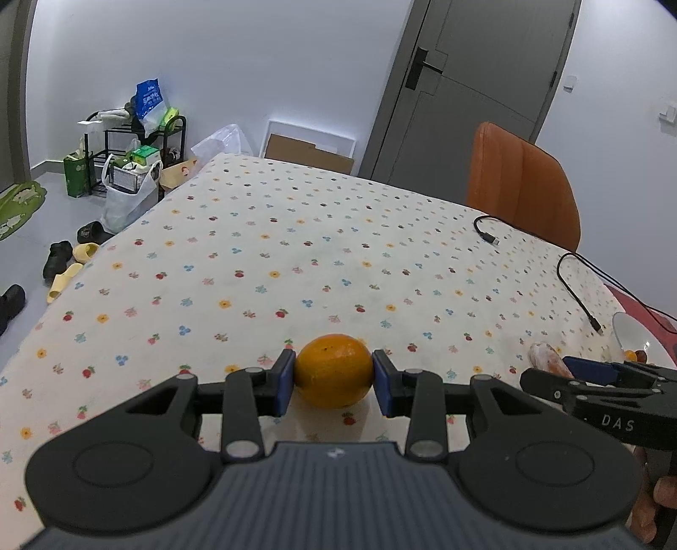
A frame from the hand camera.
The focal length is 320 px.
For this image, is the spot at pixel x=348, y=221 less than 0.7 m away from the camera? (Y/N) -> Y
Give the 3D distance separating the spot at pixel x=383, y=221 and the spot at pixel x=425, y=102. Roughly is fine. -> 1.32 m
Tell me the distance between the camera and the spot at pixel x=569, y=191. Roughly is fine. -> 0.61 m
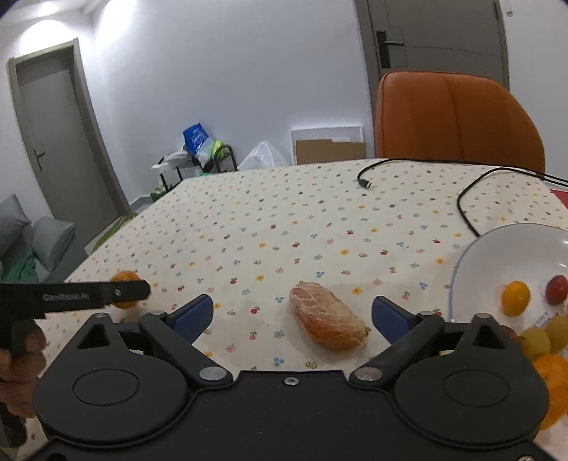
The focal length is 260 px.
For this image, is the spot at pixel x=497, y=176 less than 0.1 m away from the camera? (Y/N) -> N
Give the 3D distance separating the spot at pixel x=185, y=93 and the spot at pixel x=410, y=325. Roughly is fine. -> 2.03 m
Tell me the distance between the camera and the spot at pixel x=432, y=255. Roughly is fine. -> 0.21 m
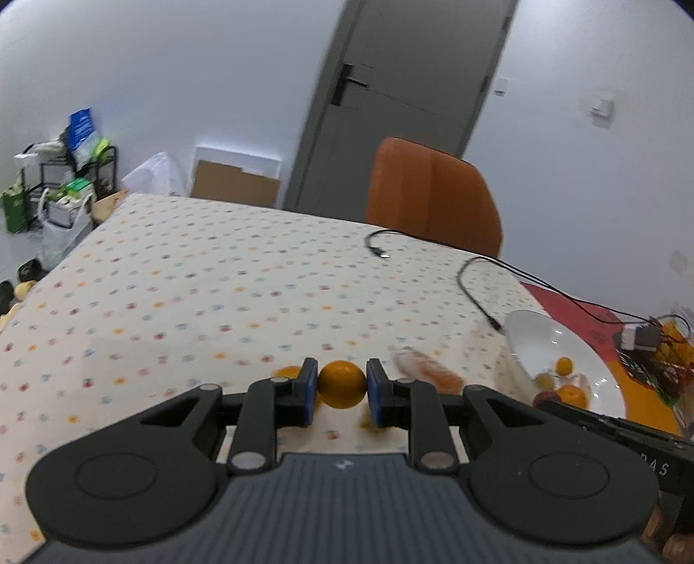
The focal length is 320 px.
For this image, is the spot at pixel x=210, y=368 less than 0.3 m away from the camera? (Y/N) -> Y
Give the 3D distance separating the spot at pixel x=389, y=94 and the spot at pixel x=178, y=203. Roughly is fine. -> 1.36 m
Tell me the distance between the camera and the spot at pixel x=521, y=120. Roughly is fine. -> 1.16 m
